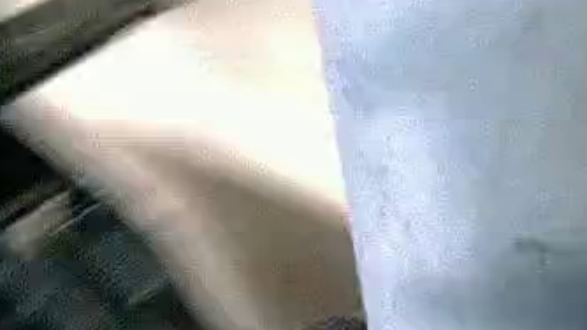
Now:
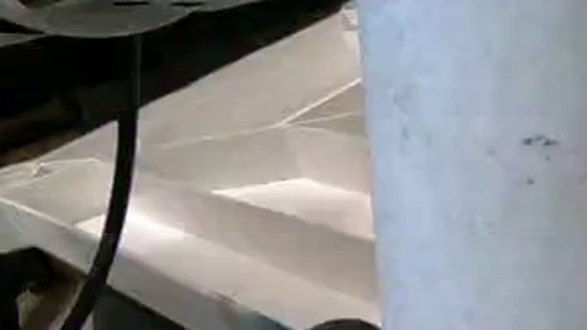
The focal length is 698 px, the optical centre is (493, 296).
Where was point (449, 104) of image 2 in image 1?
moved
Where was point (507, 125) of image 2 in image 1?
moved
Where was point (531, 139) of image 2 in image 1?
moved
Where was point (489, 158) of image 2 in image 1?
moved
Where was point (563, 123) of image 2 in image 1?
moved
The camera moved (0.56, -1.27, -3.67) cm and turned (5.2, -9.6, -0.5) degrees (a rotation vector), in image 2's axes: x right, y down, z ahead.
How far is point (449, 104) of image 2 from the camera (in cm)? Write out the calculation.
Same point in image 1: it moved, so can't triangulate
Depth by eye ~ 6.6 cm
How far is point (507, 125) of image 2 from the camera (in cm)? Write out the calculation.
Same point in image 1: it moved, so can't triangulate
Depth by eye ~ 6.6 cm
